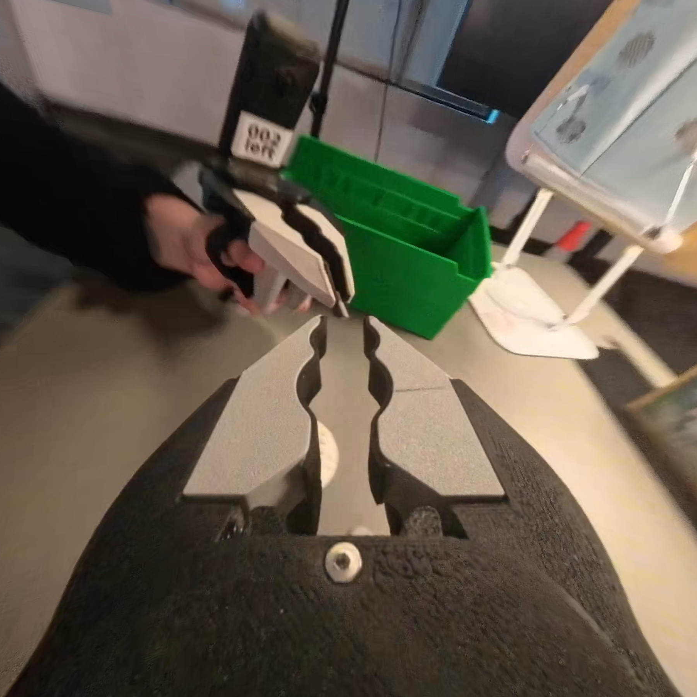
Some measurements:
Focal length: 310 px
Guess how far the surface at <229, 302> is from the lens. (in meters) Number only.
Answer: 0.320
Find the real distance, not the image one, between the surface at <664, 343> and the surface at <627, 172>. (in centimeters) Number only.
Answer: 279.0
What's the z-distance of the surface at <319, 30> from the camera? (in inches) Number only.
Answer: 78.3
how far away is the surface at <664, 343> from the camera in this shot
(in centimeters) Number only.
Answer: 228.0
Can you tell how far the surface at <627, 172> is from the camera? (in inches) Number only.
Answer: 13.1
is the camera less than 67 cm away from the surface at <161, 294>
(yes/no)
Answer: yes
